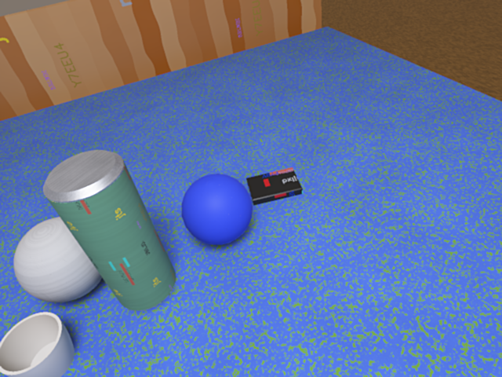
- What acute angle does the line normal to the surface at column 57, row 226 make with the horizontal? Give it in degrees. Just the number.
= 70
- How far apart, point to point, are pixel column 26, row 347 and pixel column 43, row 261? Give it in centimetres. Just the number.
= 6.9
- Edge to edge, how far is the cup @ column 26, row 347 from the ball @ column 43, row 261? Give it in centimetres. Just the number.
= 1.3
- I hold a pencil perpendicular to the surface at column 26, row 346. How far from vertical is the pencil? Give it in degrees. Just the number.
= 78
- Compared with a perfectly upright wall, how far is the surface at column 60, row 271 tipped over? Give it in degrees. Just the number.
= 26
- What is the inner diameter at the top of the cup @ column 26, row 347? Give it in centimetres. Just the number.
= 4.2
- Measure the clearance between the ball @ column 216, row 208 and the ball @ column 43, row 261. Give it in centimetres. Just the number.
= 7.1
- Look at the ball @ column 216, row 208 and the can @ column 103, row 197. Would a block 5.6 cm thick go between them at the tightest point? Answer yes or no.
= No.
